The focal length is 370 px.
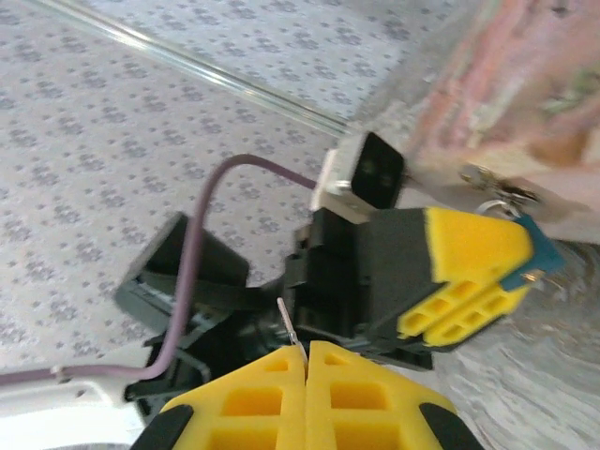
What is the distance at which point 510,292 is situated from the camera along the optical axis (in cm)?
15.6

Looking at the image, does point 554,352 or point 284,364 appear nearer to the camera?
point 284,364

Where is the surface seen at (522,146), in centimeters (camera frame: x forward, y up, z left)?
(12.7, 2.8, -7.7)

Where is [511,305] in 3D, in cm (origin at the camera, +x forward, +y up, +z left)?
(16.3, -3.6, -9.4)

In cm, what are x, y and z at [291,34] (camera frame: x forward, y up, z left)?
(69.9, 36.7, 2.0)

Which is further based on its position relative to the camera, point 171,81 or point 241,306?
point 171,81

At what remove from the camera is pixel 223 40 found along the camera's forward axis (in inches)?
30.07

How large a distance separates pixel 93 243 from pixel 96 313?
0.137 m

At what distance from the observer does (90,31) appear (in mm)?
793

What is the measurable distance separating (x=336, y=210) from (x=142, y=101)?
73.2 cm

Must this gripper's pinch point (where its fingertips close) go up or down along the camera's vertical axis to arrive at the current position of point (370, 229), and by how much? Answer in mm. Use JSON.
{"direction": "up", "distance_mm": 34}

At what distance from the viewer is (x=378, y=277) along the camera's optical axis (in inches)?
6.49

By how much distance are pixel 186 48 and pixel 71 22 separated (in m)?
0.244

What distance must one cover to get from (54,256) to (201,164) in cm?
33.9

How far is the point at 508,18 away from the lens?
0.204m

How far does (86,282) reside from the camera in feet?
2.305

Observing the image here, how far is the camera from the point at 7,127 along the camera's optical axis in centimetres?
71.3

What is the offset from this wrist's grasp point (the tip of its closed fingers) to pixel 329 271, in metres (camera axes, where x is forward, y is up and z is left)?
(0.087, 0.013, -0.013)

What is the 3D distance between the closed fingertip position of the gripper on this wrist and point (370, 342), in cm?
8.0

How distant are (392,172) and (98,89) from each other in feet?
2.566

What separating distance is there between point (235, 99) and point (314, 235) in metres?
0.767

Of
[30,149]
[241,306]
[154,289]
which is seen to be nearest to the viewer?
[154,289]

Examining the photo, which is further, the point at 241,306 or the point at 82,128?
the point at 82,128

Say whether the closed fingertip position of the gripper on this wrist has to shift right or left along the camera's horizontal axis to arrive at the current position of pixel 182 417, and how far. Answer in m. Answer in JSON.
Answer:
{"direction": "left", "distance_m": 0.021}

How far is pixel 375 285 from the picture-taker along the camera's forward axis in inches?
6.45

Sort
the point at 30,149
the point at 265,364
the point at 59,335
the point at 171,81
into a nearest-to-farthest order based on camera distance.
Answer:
the point at 265,364, the point at 59,335, the point at 30,149, the point at 171,81

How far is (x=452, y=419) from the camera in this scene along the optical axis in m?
0.059
